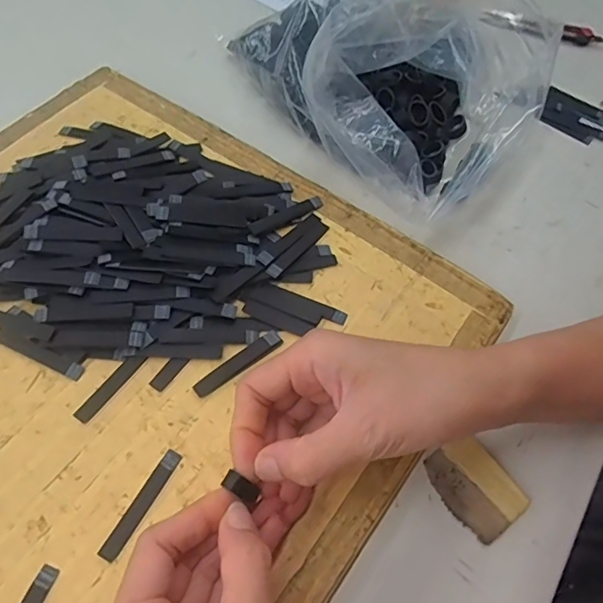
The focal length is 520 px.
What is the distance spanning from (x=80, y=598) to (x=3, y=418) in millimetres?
108

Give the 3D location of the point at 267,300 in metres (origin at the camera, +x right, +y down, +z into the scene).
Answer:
(-0.022, -0.001, 0.342)

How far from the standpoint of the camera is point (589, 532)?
1.379 feet

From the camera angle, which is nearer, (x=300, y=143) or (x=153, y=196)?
(x=153, y=196)

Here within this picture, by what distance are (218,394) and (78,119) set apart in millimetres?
261

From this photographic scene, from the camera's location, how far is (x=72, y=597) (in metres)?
0.257

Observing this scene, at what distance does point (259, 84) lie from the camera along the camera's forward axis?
44.4cm

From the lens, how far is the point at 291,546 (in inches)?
10.69

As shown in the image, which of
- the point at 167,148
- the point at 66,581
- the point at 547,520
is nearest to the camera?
the point at 66,581

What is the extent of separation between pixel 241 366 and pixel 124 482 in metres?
0.091

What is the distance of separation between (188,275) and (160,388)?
0.072m

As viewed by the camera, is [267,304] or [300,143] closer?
[267,304]

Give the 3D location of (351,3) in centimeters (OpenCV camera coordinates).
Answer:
(3.7, -22.1, 38.7)

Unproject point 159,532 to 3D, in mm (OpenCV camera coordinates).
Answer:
(-61, 100, 227)

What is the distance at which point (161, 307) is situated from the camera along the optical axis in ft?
1.073

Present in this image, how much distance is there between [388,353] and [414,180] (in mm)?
176

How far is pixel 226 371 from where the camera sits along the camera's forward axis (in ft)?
1.045

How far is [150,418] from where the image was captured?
0.302m

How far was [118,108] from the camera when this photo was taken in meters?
0.425

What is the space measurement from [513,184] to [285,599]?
33.7 centimetres

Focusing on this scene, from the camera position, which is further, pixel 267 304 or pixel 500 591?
pixel 267 304

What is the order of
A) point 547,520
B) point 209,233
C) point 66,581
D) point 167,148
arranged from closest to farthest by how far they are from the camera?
point 66,581 < point 547,520 < point 209,233 < point 167,148

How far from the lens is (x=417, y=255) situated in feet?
1.196
